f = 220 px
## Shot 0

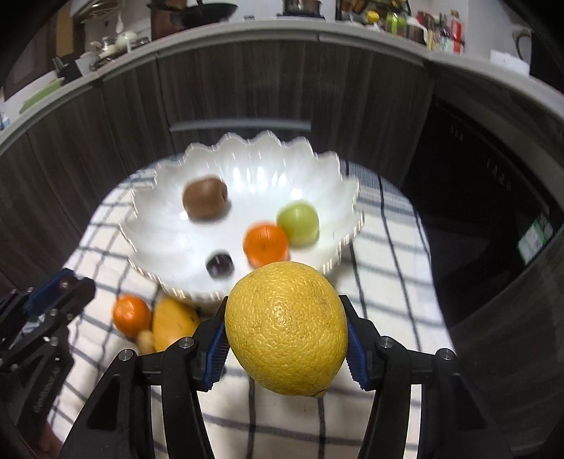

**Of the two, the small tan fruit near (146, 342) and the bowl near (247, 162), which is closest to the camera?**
small tan fruit

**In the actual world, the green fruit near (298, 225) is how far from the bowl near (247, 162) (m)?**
0.165

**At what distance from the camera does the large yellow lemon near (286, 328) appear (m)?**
0.072

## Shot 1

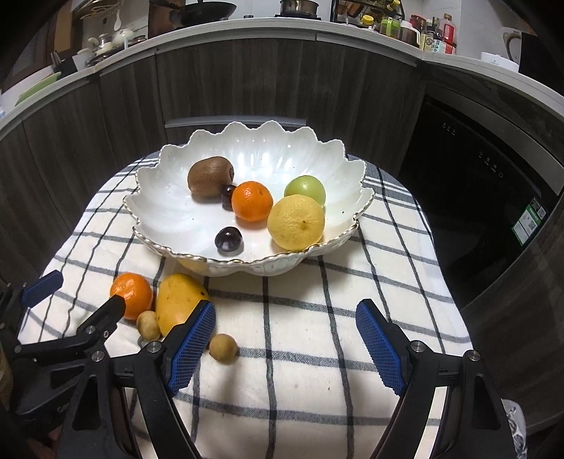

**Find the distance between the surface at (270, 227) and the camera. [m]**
0.198

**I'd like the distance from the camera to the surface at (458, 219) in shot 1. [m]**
0.421

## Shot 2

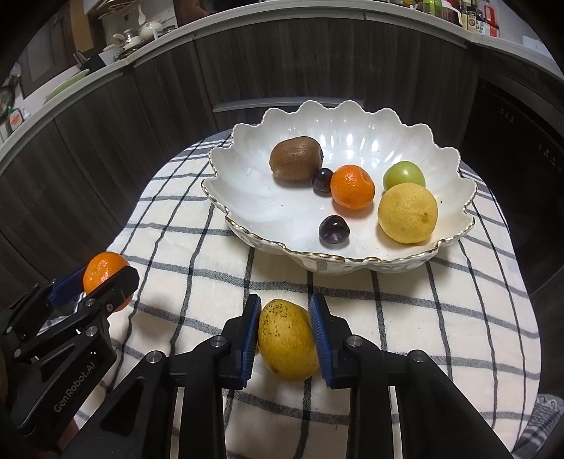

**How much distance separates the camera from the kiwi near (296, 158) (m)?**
0.224

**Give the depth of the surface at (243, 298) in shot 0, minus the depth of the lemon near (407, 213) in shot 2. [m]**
-0.066

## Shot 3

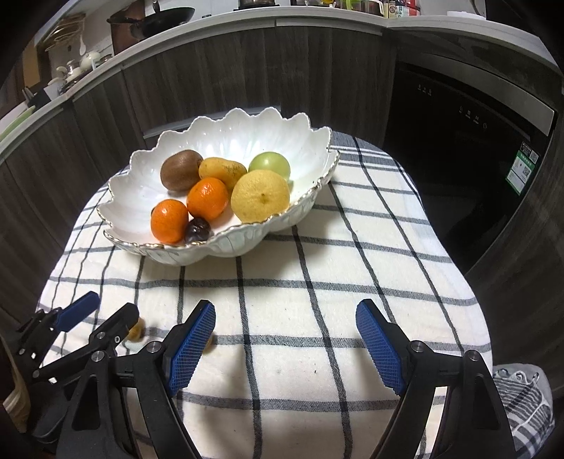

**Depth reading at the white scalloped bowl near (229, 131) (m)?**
0.308

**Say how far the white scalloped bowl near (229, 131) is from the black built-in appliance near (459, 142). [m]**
0.479

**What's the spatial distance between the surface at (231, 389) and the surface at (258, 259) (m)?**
0.120

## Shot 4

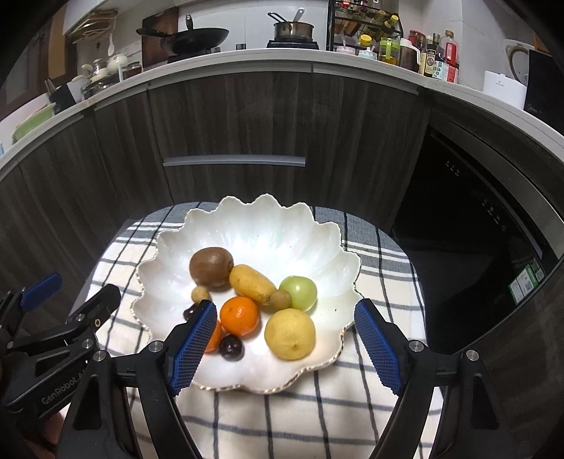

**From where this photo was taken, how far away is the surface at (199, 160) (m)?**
0.750

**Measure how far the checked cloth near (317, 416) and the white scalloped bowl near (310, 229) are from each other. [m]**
0.252

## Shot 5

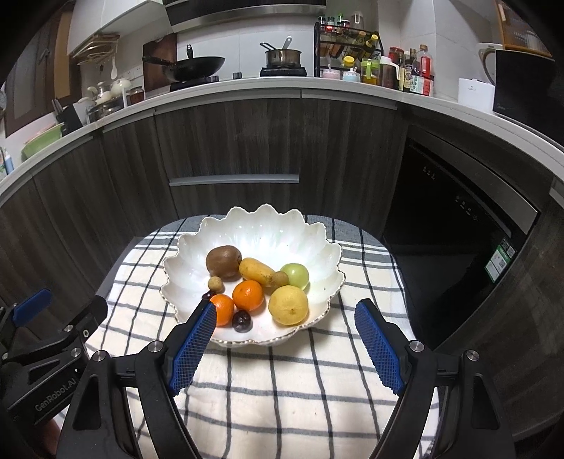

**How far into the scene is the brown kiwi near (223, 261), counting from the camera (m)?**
0.338

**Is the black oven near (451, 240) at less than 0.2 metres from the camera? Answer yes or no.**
no

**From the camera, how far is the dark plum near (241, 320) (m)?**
0.282

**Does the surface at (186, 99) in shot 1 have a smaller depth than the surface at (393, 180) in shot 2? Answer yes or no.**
no

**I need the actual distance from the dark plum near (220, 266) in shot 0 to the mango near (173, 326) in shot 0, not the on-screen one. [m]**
0.079

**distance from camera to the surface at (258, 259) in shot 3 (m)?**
0.205

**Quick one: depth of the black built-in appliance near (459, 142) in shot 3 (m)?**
0.329

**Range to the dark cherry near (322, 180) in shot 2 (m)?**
0.225

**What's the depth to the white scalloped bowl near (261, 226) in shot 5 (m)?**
0.425

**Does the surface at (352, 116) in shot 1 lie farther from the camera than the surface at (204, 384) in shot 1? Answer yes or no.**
yes

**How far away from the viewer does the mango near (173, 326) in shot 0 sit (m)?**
0.162

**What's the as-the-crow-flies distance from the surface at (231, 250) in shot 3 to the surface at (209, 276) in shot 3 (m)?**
0.057

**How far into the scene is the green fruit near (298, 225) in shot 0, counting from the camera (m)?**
0.230

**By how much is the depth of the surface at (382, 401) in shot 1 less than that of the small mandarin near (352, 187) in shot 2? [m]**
0.063

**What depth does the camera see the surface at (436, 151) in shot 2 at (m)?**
0.203

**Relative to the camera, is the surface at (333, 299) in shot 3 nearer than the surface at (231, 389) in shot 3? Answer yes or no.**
no

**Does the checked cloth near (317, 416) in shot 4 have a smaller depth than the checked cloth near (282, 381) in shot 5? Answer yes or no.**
yes

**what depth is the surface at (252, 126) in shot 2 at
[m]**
0.259

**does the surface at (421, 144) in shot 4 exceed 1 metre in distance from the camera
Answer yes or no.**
no

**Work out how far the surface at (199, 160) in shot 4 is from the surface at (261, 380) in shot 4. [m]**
0.790

